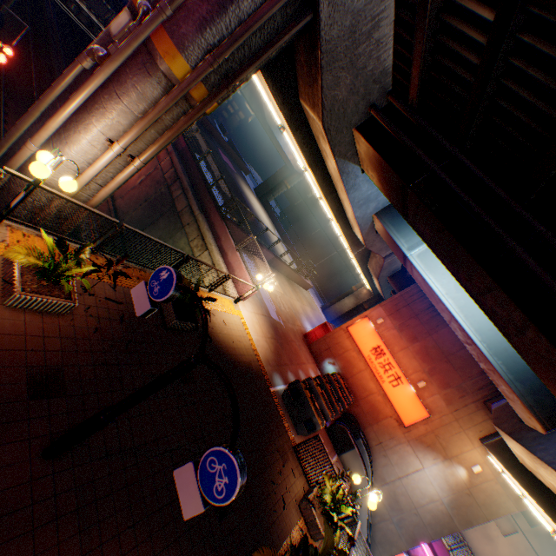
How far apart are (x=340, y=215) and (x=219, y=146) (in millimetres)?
30515

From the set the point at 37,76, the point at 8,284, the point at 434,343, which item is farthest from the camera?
the point at 37,76

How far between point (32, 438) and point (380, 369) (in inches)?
682

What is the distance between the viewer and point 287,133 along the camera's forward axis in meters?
9.90

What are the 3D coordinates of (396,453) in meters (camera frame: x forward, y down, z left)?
(16.45, 10.41, -7.02)

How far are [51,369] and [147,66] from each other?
6.05 metres

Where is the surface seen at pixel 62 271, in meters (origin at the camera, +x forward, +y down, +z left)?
(5.83, -0.14, 4.53)

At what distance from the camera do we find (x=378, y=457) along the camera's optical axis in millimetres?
16766

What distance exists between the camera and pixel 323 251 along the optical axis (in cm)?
4831

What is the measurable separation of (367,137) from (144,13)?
5.73 meters

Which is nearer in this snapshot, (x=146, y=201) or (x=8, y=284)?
(x=8, y=284)

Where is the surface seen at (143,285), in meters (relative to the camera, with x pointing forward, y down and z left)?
(4.32, 0.11, 2.08)

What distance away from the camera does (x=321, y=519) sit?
8844 mm

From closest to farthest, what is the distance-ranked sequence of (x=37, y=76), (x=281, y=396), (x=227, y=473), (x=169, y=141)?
1. (x=227, y=473)
2. (x=169, y=141)
3. (x=281, y=396)
4. (x=37, y=76)

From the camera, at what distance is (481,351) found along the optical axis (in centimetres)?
990

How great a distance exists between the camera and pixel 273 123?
3189 centimetres

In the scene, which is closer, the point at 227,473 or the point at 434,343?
the point at 227,473

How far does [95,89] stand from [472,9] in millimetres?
7062

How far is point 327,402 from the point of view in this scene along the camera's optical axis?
518 inches

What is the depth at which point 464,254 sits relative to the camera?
20.6 ft

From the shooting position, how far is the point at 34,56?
25.1 meters

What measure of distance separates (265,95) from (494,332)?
36.6 ft
